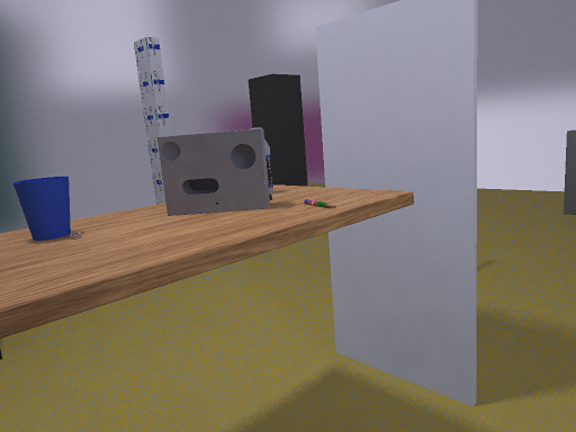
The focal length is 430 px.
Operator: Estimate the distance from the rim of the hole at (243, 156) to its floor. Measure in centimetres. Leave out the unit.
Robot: 2.5
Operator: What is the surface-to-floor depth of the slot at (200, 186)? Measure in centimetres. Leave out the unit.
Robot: 5.8
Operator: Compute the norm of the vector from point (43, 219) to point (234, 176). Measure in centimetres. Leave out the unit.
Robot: 35.0
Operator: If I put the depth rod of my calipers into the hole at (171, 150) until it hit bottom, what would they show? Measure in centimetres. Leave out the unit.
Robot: 1.0
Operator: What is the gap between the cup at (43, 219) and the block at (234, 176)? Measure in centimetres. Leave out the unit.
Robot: 17.1
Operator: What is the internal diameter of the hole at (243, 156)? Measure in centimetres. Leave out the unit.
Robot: 5.1
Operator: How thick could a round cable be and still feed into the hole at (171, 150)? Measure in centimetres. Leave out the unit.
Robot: 3.7
